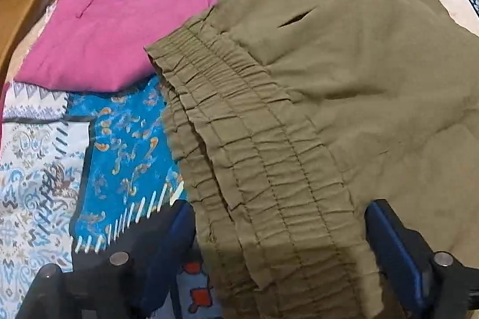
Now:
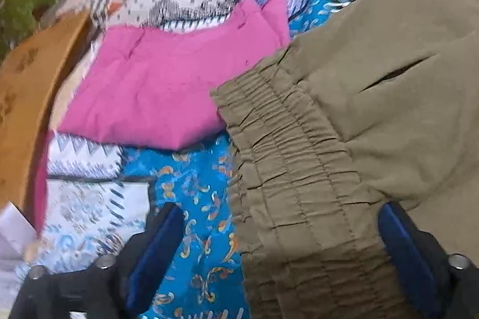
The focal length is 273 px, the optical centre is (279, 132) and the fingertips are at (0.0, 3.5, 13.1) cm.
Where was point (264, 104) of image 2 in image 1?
[193, 51]
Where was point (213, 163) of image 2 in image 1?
[144, 99]
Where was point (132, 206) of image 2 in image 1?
[74, 141]
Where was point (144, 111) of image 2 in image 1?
[90, 61]
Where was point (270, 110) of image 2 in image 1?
[198, 55]
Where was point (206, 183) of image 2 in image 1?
[137, 115]
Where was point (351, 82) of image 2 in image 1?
[265, 26]
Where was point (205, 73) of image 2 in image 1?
[144, 30]
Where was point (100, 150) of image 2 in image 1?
[50, 95]
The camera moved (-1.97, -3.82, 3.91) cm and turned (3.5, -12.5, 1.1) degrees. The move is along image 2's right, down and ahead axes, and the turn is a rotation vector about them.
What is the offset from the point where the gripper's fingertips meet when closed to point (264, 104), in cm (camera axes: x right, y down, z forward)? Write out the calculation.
Same point in image 1: (193, 51)
Lens distortion: too large to triangulate
Depth by eye ~ 15.8 cm
Right of the camera = (x - centre x) * depth / focal length = (264 - 279) * 15.8 / 273 = -0.9 cm
Down from the camera = (y - centre y) * depth / focal length = (104 - 132) * 15.8 / 273 = -1.6 cm
Offset = (right, down, depth) - fingertips = (-0.9, -1.6, 15.8) - (0.0, 3.5, 13.1) = (-0.9, -5.1, 2.7) cm
Between the fingers? no
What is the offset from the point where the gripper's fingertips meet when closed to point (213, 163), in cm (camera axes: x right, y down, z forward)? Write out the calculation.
Same point in image 1: (144, 99)
Lens distortion: too large to triangulate
Depth by eye ~ 21.2 cm
Right of the camera ~ -5.3 cm
Down from the camera ~ 2.4 cm
Offset = (right, down, depth) - fingertips = (-5.3, 2.4, 21.2) - (0.0, 3.5, 13.1) = (-5.3, -1.1, 8.1) cm
Between the fingers? no
